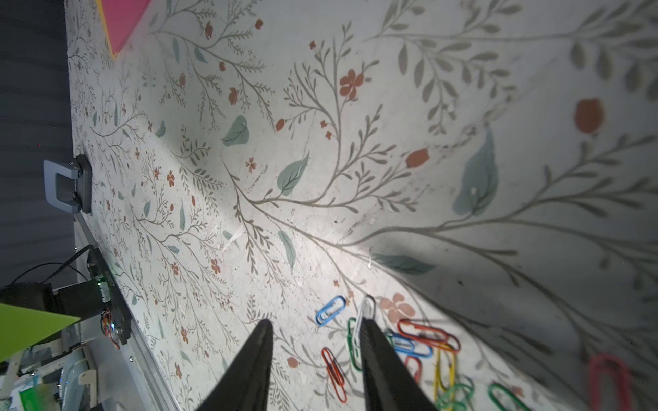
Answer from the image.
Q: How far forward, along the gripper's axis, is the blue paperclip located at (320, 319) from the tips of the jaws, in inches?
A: About 1.4 in, forward only.
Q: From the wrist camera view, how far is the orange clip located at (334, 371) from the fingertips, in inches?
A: About 2.6 in from the orange clip located at (334, 371).
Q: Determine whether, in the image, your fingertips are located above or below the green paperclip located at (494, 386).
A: In the image, the fingertips are above the green paperclip located at (494, 386).
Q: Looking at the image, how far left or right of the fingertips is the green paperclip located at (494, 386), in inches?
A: 2.8 in right or so.
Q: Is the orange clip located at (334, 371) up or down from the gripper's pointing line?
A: In the end effector's frame, pointing straight at the orange clip located at (334, 371) requires the gripper to move down.
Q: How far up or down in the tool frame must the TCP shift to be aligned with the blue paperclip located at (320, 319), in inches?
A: The TCP, moving up or down in the gripper frame to center on the blue paperclip located at (320, 319), needs to go 1.4 in down.
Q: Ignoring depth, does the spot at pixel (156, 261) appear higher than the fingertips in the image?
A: Yes.
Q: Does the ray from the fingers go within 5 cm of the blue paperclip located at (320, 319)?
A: yes
